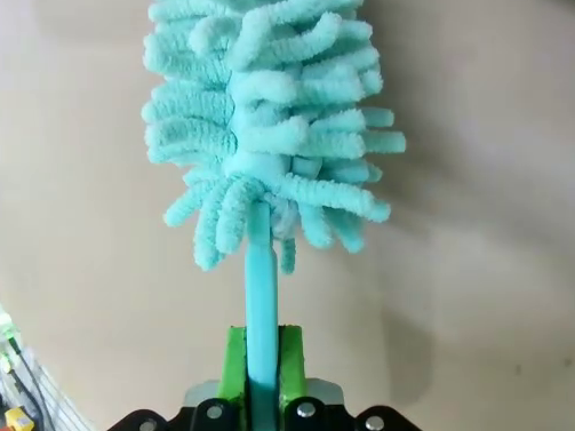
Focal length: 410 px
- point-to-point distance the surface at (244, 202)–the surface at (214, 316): 161 millimeters
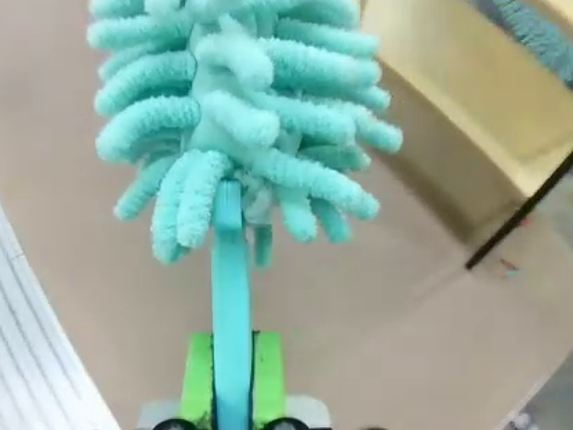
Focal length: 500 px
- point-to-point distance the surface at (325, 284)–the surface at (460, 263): 177 millimeters
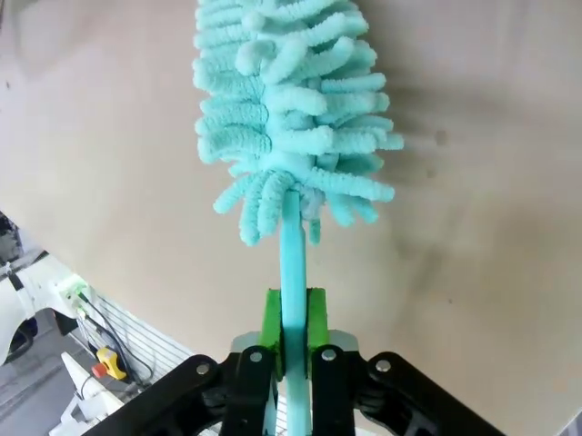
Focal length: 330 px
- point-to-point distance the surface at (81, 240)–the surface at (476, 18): 518 millimeters
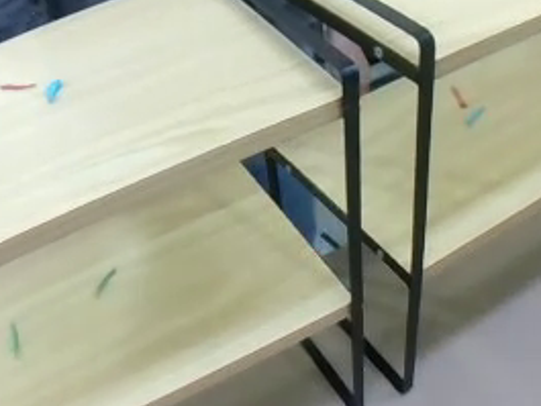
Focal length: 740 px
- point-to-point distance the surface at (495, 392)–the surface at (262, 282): 252 millimeters
